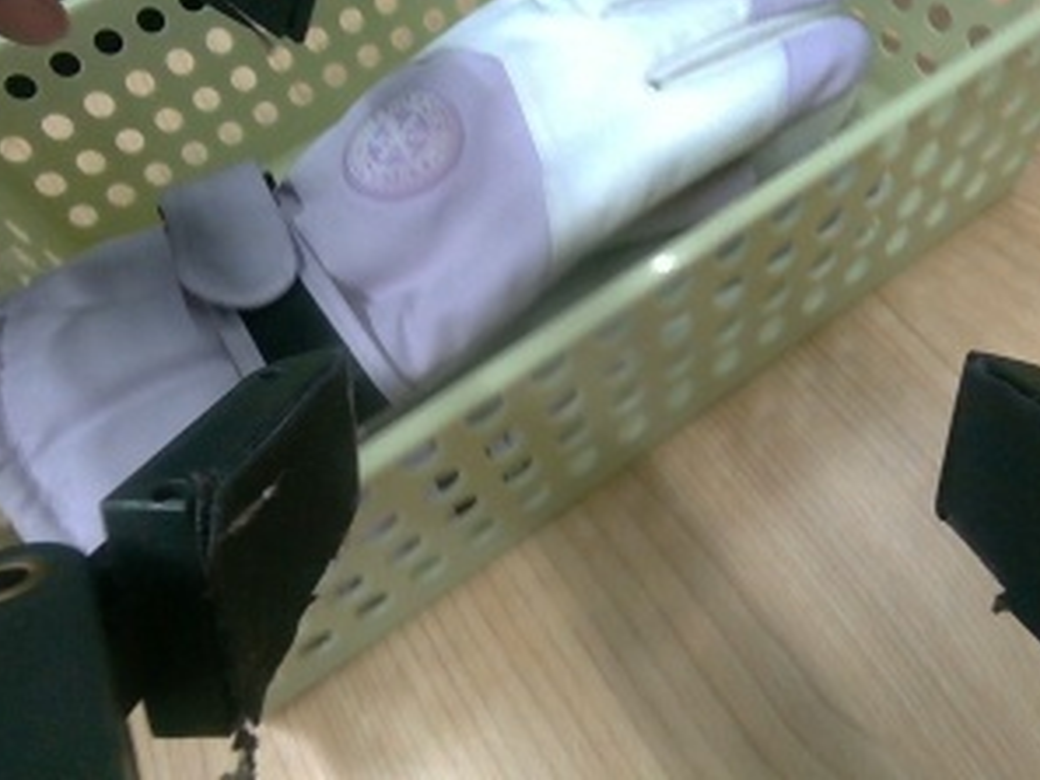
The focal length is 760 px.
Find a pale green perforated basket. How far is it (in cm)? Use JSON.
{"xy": [29, 148], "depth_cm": 24.8}
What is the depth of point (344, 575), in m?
0.16
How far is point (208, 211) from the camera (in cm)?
16.8
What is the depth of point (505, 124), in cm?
18.0
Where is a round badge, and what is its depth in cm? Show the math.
Location: (407, 141)
Opposite edges: (363, 189), (447, 105)
Span in pixels = √((447 - 363)² + (189 - 105)²) = 119 px
Actual span ≈ 2.9 cm
Depth = focal length × actual span / span in pixels = 760 × 2.9 / 119 = 18.5 cm
